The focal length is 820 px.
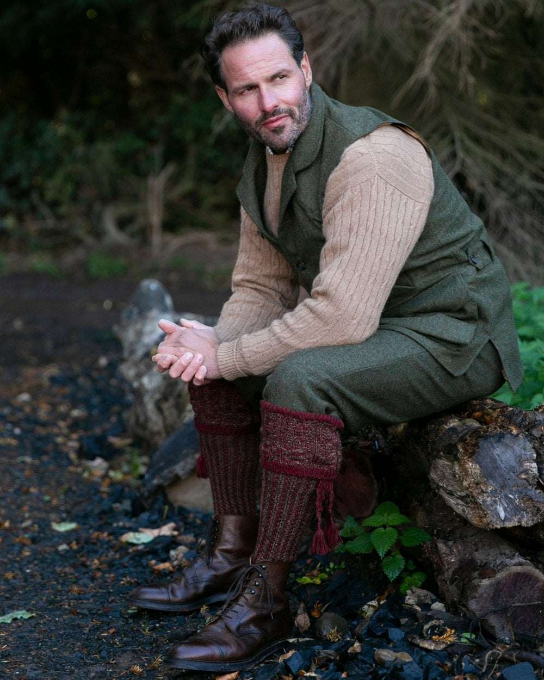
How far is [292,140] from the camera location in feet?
8.26

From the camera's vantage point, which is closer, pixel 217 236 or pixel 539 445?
pixel 539 445

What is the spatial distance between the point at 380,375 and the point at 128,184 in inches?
333

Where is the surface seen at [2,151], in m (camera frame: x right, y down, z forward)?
(-3.66, -2.56, 11.12)

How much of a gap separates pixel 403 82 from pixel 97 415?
3.47 m

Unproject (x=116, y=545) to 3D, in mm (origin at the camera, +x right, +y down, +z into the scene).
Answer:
(-637, 842, 3342)

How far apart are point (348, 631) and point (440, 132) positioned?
4.22m

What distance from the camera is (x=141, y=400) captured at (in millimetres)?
4320

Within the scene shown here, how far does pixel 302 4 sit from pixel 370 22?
49 centimetres

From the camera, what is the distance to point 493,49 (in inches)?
228

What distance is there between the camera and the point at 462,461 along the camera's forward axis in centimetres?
229

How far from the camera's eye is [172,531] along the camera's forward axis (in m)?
3.39

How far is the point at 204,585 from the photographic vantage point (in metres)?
2.71

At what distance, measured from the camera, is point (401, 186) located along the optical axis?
233cm

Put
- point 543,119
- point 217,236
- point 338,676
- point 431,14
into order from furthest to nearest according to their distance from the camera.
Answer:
point 217,236
point 543,119
point 431,14
point 338,676

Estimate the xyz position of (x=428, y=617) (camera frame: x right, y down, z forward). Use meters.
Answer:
(0.45, 0.80, 2.36)

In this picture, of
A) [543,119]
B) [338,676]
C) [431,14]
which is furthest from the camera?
[543,119]

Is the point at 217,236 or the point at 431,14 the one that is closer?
the point at 431,14

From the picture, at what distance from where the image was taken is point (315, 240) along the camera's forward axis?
256cm

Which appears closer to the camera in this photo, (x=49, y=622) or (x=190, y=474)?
(x=49, y=622)

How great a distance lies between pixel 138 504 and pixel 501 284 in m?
1.90

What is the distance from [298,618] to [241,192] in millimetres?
1389

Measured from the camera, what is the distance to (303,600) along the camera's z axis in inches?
106
